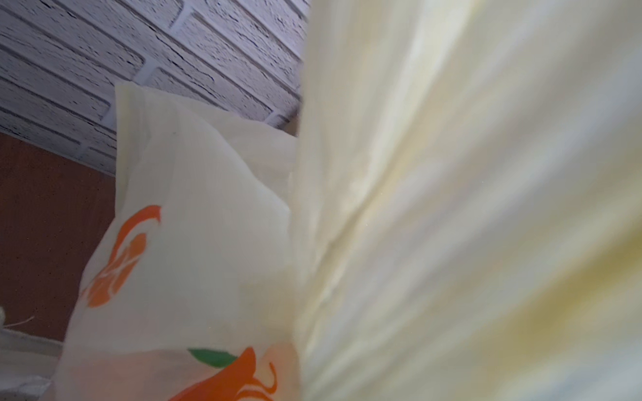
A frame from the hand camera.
I'd like the distance from the camera to the point at (7,60). 0.446m.
What distance separates the point at (80,135) from the point at (7,60)? 0.120m.
Which is at less depth: the point at (100,162) or the point at (198,18)? The point at (198,18).
How far does the camera sit from the point at (261,116)? 0.550m.
